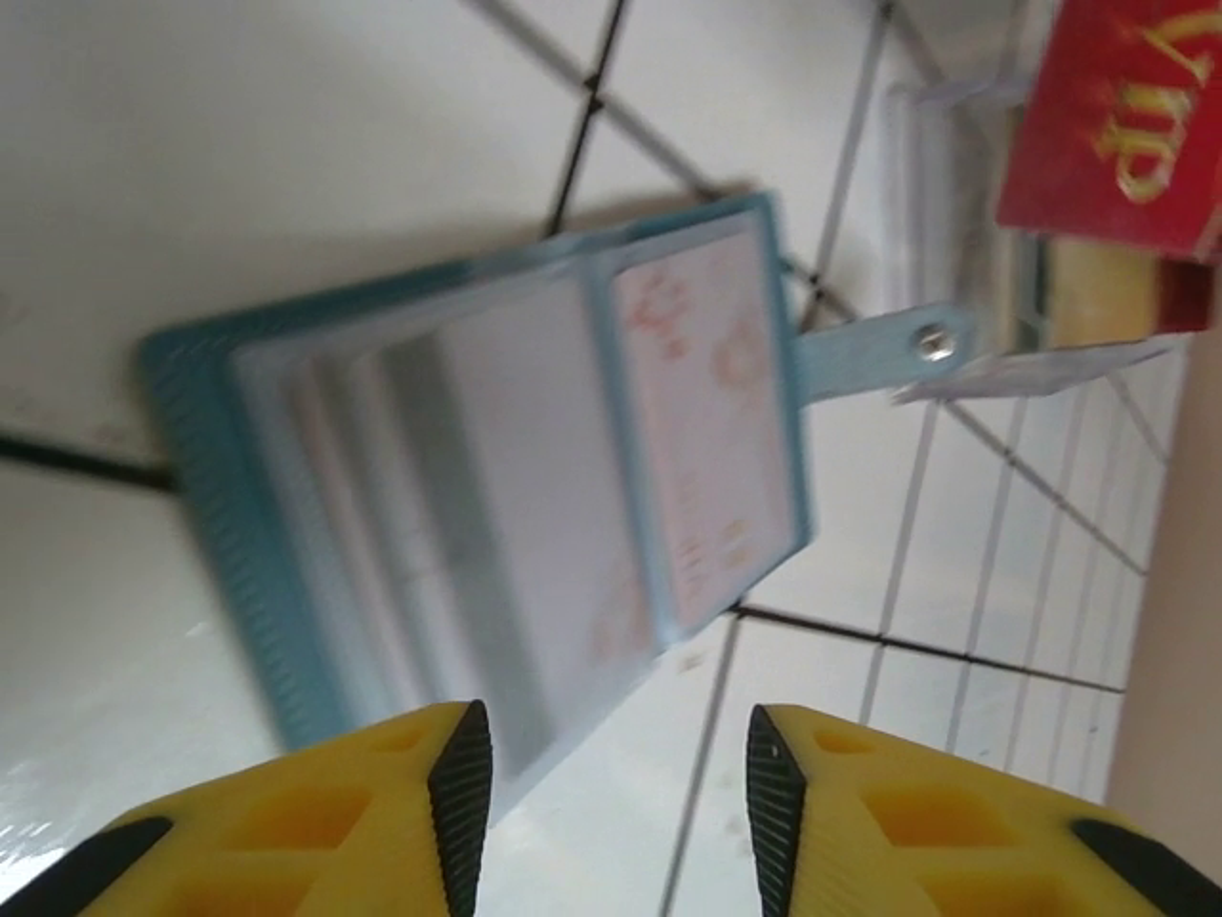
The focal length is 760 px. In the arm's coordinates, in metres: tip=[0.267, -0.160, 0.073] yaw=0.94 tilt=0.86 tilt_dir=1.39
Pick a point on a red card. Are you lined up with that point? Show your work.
Red card: at (1127, 115)
Going straight down, the gripper lands at: (396, 635)
Offset right in the image: about 0.087 m
Offset up in the image: about 0.087 m
Image right, in the arm's axes = (cos(yaw), sin(yaw)) = (cos(0.94), sin(0.94)) = (0.590, 0.808)
Image up, in the arm's axes = (-sin(yaw), cos(yaw)) = (-0.808, 0.590)
Move = offset right * image right + offset up * image up = 0.087 * (0.590, 0.808) + 0.087 * (-0.808, 0.590) = (-0.019, 0.122) m
New position = tip + move = (0.267, -0.160) + (-0.019, 0.122) = (0.248, -0.038) m
Length of the move = sqrt((-0.019)^2 + 0.122^2) = 0.123 m
Lined up (within 0.02 m)? 0.123 >= 0.02, so no
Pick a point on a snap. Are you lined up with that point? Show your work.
Snap: at (934, 344)
Going straight down, the gripper lands at: (396, 635)
Offset right in the image: about 0.157 m
Offset up in the image: about 0.053 m
Image right, in the arm's axes = (cos(yaw), sin(yaw)) = (cos(0.94), sin(0.94)) = (0.590, 0.808)
Image up, in the arm's axes = (-sin(yaw), cos(yaw)) = (-0.808, 0.590)
Move = offset right * image right + offset up * image up = 0.157 * (0.590, 0.808) + 0.053 * (-0.808, 0.590) = (0.050, 0.158) m
New position = tip + move = (0.267, -0.160) + (0.050, 0.158) = (0.317, -0.002) m
Length of the move = sqrt(0.050^2 + 0.158^2) = 0.166 m
Lined up (within 0.02 m)? 0.166 >= 0.02, so no
